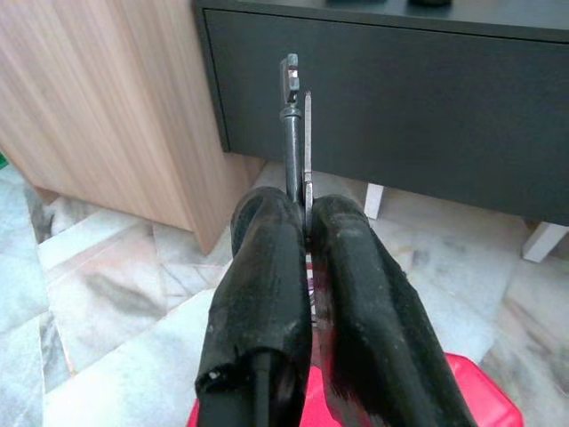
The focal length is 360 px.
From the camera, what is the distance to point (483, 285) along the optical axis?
0.835 m

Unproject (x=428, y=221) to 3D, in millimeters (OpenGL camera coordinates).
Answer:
(384, -29, -962)

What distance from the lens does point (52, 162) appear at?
2.850 feet

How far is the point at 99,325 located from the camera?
809 mm

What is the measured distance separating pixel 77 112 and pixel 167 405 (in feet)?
1.928

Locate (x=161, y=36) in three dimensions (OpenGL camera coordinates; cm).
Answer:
(-19.9, 28.0, -58.1)

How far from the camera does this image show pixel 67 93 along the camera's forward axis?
0.658 m

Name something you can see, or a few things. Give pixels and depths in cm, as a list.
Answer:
- keys (293, 133): 10.7 cm

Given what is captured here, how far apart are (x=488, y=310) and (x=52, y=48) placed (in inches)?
38.80

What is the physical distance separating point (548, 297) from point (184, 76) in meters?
0.909

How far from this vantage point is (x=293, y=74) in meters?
0.106

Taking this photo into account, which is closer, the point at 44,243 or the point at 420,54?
the point at 420,54

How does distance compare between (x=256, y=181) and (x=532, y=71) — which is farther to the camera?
(x=256, y=181)

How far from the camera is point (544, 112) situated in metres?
0.545

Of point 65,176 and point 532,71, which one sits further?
point 65,176

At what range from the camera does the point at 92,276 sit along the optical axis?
2.939 feet

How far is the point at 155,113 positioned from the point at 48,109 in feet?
0.897

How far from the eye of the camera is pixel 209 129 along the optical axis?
2.553ft
